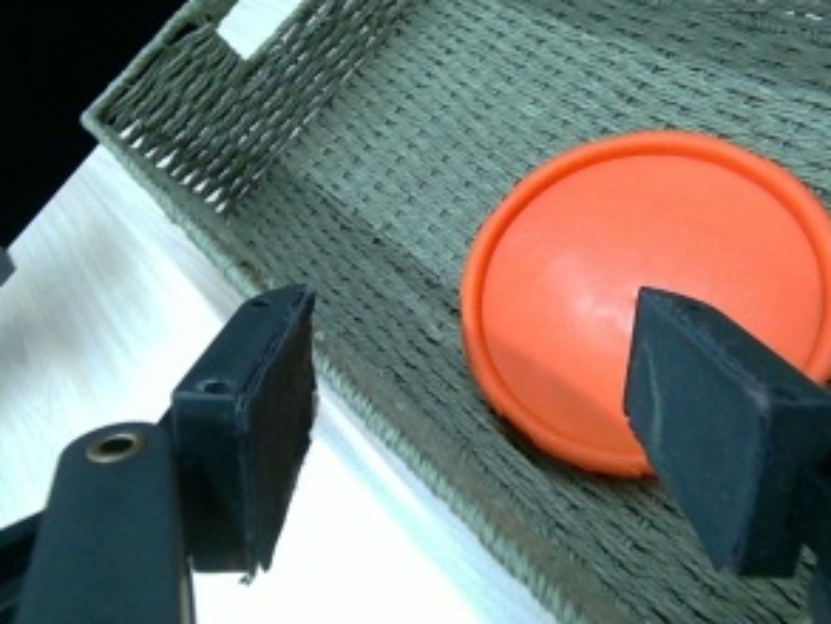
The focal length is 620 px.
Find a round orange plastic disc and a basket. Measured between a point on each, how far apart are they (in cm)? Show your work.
Round orange plastic disc: at (665, 211), depth ≈ 26.7 cm
Basket: at (333, 151), depth ≈ 40.4 cm
Offset across the image ≈ 17.0 cm
Depth offset = 40.4 - 26.7 = 13.7 cm
Distance = sqrt(offset across the image^2 + depth offset^2) = sqrt(17.0^2 + 13.7^2) = 21.8 cm
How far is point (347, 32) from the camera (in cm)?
40.4
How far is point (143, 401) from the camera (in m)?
0.396
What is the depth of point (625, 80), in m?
0.324
